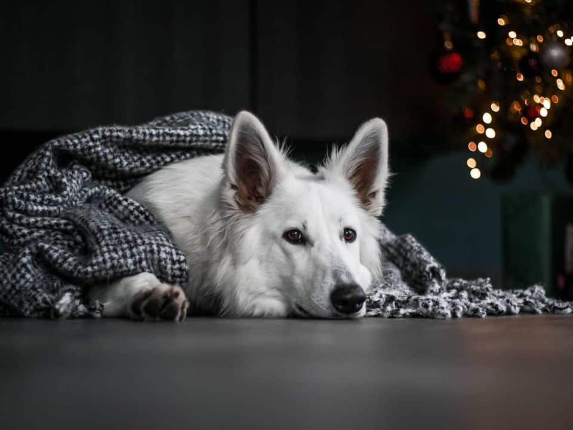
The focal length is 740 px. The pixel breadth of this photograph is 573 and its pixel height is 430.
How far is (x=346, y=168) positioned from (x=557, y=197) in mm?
1844

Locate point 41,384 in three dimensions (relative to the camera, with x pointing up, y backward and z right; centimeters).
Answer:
(-21, -91, -30)

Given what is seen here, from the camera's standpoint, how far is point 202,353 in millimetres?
1136

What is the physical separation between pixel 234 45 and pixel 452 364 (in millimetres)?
3058

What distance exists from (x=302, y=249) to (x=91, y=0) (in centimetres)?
250

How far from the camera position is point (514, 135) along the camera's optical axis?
3552mm

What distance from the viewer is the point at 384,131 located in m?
1.92

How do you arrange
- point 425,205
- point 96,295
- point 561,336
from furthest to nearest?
point 425,205 > point 96,295 > point 561,336

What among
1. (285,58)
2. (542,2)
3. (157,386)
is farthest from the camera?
(285,58)

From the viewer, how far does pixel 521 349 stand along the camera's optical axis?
1221mm

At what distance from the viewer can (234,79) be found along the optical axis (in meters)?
3.90

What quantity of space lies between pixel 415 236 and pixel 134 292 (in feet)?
11.1

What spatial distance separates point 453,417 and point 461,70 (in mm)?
2914

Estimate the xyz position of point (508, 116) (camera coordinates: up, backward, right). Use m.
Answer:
(0.46, -3.48, 1.05)

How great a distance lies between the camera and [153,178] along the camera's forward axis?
6.63 feet

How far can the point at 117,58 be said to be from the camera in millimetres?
3769

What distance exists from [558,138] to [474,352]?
2588 millimetres

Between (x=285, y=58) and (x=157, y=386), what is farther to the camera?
(x=285, y=58)

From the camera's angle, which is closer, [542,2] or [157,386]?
[157,386]

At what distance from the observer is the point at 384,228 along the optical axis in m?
2.25

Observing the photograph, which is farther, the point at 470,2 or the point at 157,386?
the point at 470,2

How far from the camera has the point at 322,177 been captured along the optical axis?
1961 millimetres

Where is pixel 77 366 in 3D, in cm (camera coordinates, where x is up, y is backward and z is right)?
(-21, -102, -29)
